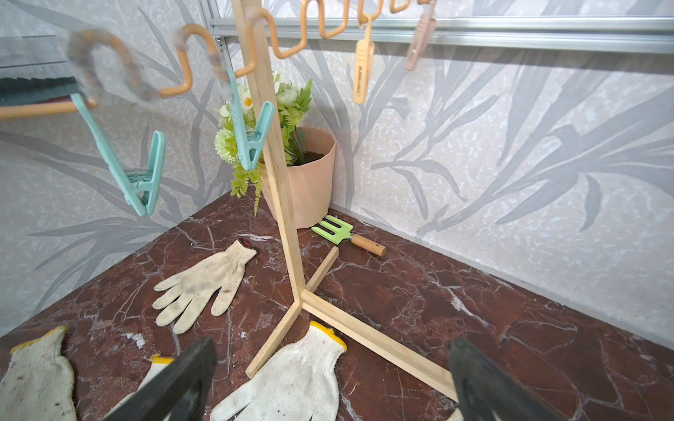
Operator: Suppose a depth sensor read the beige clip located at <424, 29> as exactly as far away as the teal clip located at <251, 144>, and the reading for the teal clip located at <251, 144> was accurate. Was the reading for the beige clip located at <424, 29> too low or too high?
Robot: Too low
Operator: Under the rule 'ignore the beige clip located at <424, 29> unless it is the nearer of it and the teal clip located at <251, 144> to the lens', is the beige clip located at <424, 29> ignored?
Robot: Yes
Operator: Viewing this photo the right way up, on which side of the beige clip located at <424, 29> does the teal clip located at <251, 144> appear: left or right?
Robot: Left
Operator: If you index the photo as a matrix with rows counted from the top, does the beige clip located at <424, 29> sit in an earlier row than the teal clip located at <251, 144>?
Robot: Yes
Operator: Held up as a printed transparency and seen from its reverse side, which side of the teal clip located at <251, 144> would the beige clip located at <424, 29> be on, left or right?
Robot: Left
